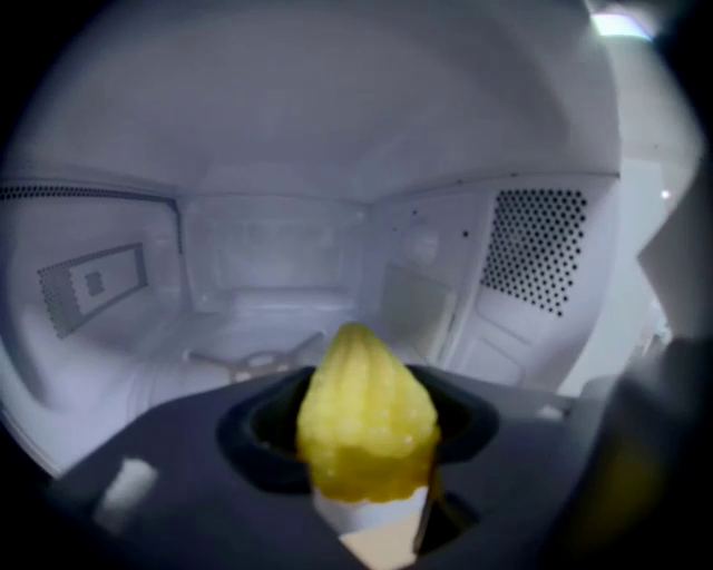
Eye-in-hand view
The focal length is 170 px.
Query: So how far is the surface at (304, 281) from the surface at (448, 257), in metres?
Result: 0.20 m
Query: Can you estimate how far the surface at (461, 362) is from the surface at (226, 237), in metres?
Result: 0.29 m
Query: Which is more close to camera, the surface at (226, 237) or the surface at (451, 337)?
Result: The surface at (451, 337)
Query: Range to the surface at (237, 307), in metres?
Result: 0.21 m
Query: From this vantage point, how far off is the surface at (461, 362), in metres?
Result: 0.10 m
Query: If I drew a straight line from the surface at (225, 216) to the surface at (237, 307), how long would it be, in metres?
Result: 0.13 m
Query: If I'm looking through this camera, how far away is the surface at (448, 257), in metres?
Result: 0.11 m
